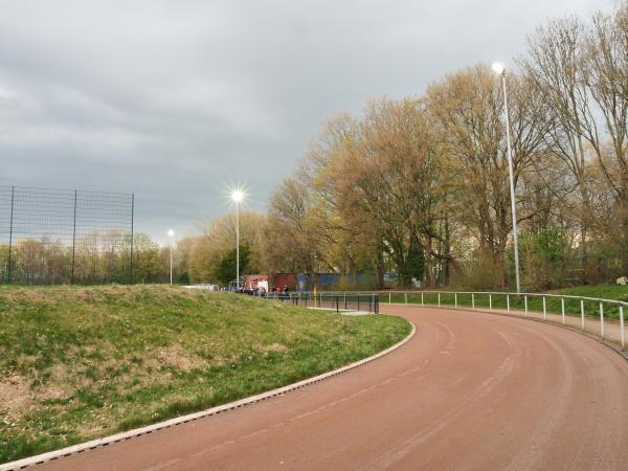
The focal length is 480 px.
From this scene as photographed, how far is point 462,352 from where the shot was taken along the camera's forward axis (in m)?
12.0

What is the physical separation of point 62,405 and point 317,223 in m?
39.3

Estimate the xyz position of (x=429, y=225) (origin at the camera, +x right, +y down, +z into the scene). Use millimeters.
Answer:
(9290, -799, 38438)

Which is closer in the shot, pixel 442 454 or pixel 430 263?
pixel 442 454

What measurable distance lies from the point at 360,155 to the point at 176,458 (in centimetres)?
3609

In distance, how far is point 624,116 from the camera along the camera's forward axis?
25906 millimetres

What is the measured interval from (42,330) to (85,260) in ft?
28.2

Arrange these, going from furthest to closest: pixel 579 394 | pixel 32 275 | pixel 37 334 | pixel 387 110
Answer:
pixel 387 110
pixel 32 275
pixel 37 334
pixel 579 394

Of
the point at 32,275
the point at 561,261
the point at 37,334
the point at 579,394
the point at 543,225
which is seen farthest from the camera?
the point at 543,225

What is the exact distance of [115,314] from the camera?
11.3m

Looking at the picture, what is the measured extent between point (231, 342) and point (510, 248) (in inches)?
958

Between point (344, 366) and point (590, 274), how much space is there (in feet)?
73.0

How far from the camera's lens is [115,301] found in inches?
482

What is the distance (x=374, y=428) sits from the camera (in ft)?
19.3

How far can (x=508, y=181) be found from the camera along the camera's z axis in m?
33.8

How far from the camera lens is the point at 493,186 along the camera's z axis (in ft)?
109

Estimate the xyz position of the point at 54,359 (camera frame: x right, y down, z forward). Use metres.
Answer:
(-4.56, 2.18, 8.42)

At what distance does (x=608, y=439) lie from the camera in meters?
5.29

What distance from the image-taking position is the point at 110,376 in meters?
8.55

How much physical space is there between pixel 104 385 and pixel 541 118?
31861 millimetres

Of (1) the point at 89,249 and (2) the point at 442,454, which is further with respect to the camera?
(1) the point at 89,249

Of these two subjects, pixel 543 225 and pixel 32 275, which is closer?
pixel 32 275

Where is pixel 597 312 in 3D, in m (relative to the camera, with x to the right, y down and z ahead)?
(11.38, 3.09, 19.23)
